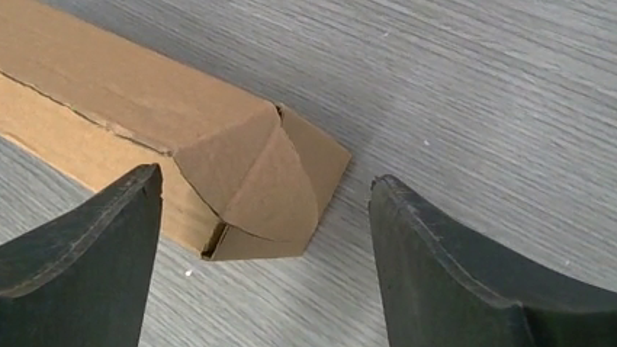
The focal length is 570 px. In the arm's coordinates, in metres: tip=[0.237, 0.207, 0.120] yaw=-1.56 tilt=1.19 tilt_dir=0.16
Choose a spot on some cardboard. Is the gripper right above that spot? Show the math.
Cardboard: at (99, 105)
Where the gripper would land: (301, 201)
Error right in the image ≈ -0.040 m
Error up in the image ≈ 0.019 m
Image right, in the arm's axes = (cos(yaw), sin(yaw)) = (cos(-1.56), sin(-1.56)) = (0.011, -1.000)
Image up, in the arm's axes = (-sin(yaw), cos(yaw)) = (1.000, 0.011)
Move = error right · image right + error up · image up = -0.040 · (0.011, -1.000) + 0.019 · (1.000, 0.011) = (0.019, 0.040) m
Target = tip + move = (0.237, 0.207) + (0.019, 0.040) = (0.256, 0.247) m
Length of the move = √(0.019² + 0.040²) = 0.044 m
Lined up (within 0.02 m)? 0.044 ≥ 0.02, so no
